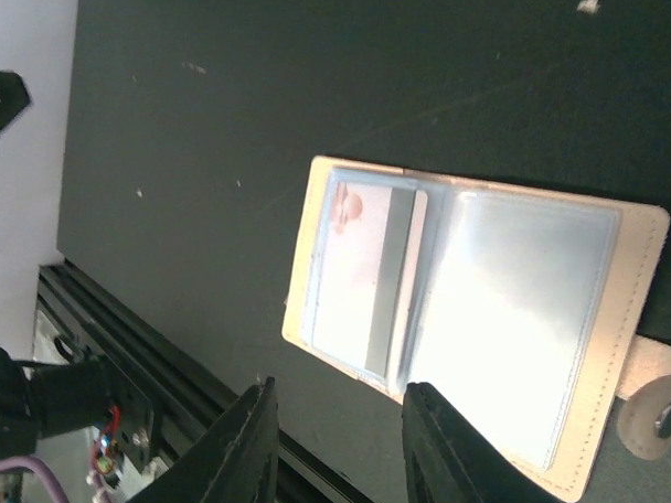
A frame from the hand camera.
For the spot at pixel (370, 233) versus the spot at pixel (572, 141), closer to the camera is the spot at pixel (572, 141).
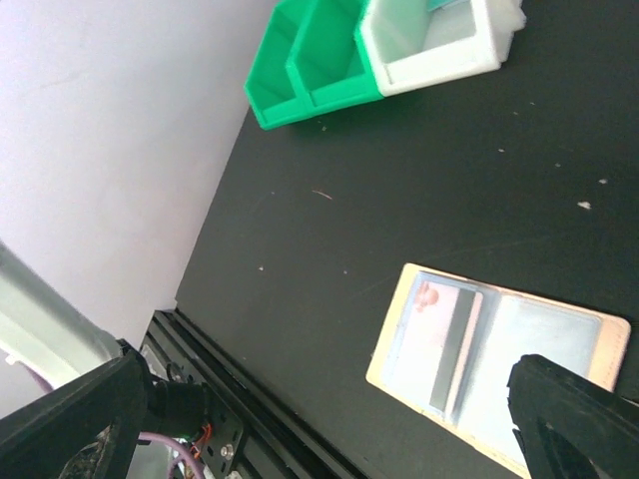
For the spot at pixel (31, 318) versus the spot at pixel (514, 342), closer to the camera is the spot at pixel (514, 342).
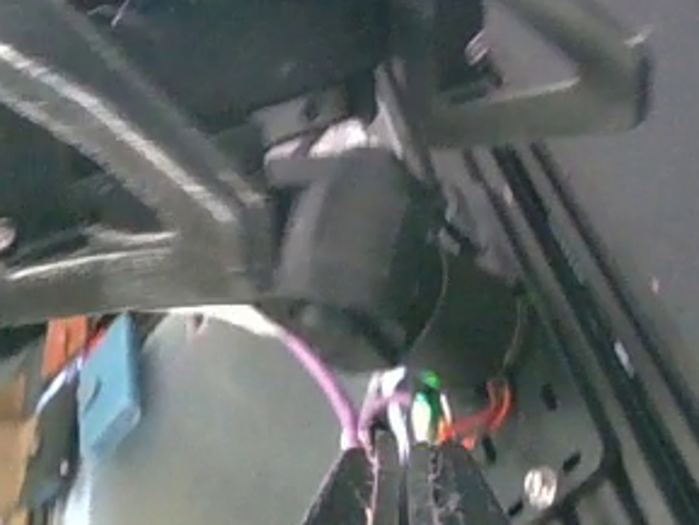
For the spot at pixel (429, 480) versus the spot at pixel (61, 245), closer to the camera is the spot at pixel (429, 480).
